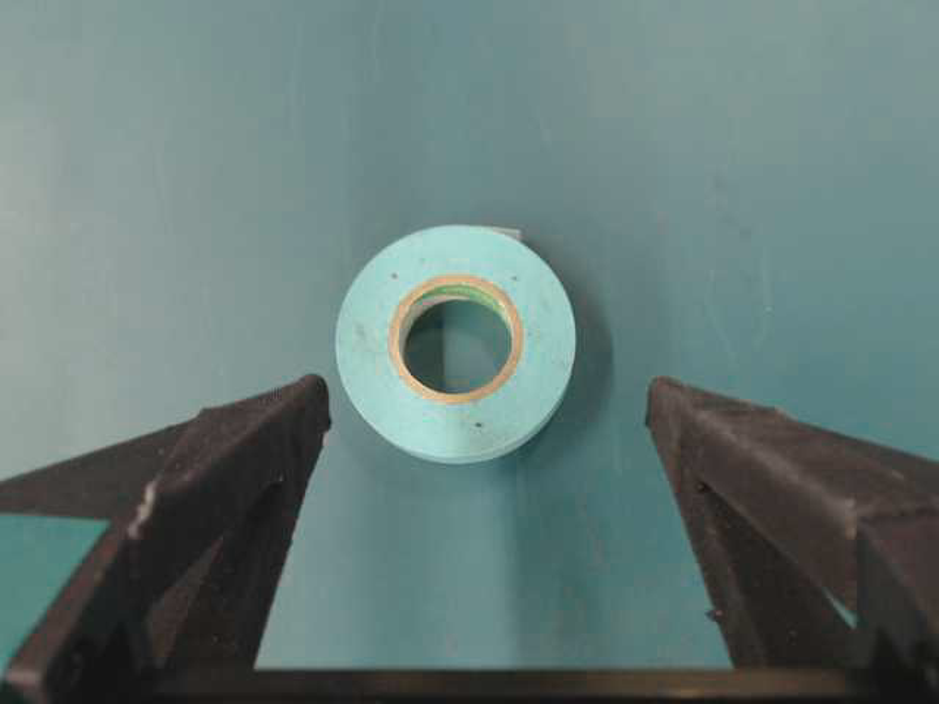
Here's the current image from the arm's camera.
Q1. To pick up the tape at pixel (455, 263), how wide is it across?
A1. 5.2 cm.

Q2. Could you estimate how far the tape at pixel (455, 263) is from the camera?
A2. 21.5 cm.

